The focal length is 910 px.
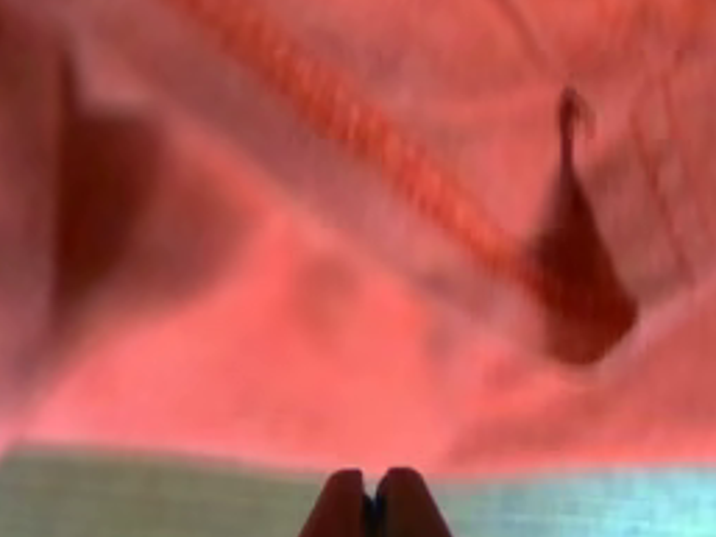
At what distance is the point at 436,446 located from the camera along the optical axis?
14.7cm

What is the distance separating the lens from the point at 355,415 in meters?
0.14

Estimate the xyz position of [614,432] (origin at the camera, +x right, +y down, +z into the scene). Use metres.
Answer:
(0.042, 0.027, 0.151)

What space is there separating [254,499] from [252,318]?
0.03m

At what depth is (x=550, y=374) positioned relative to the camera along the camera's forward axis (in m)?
0.14

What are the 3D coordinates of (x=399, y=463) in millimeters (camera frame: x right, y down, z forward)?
(7, 31, 148)

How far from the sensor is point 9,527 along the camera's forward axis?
0.15 m

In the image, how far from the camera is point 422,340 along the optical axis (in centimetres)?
13.6

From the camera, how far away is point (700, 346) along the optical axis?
0.14 m

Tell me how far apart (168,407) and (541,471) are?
6.2cm

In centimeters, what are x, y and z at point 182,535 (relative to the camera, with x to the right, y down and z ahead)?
(-2.8, 4.3, 14.9)

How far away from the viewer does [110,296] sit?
0.417ft

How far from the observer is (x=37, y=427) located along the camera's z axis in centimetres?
13.6

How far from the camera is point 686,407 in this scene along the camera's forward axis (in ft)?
0.49
